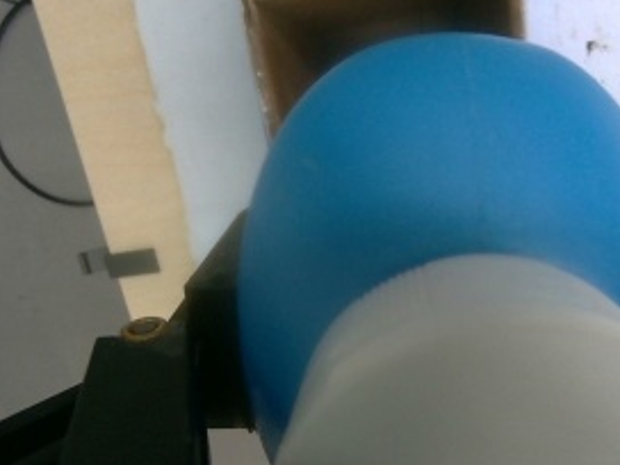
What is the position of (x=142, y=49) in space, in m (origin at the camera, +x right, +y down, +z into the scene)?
(-0.121, -0.135, 0.376)

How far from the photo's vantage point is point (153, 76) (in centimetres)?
37.8

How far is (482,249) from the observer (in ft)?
0.239

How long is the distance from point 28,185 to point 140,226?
0.891 meters

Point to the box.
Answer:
(370, 3)

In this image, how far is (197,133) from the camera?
38.2 centimetres

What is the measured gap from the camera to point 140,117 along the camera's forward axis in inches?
15.48

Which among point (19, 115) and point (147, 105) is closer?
point (147, 105)

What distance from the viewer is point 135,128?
1.303 feet

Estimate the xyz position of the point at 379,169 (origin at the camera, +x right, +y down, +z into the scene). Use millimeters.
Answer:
(11, -10, 79)

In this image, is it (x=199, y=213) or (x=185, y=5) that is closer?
(x=185, y=5)

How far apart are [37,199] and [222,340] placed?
1.227 metres

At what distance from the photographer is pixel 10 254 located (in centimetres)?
122.7

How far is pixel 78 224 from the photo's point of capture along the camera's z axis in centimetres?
117.6

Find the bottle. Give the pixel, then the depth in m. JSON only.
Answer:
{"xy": [461, 174], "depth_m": 0.076}

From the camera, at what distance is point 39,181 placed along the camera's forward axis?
1161 mm

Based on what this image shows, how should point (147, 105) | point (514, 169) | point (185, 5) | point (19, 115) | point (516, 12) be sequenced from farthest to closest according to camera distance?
point (19, 115) → point (147, 105) → point (185, 5) → point (516, 12) → point (514, 169)

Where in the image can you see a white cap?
(511, 395)

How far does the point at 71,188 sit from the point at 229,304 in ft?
3.849
